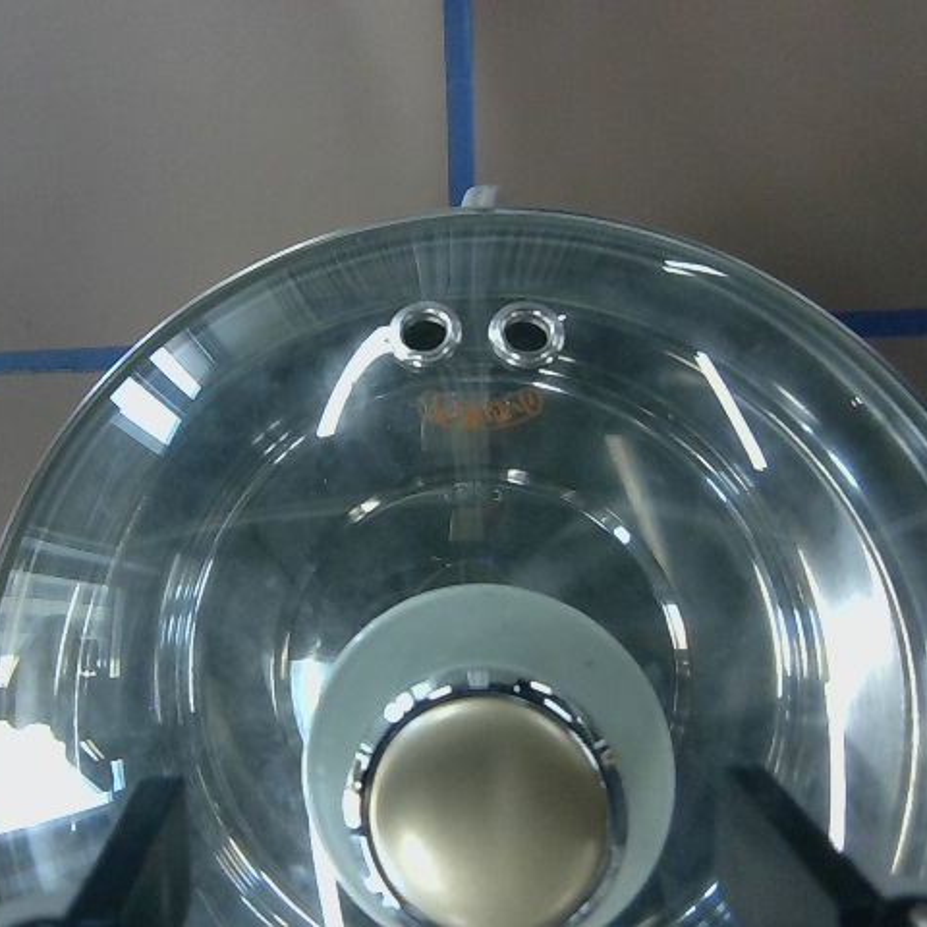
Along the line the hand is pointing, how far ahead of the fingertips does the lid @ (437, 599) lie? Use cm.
0.8 centimeters
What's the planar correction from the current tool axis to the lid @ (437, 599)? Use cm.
0.1 centimeters to the left, then 3.3 centimeters up
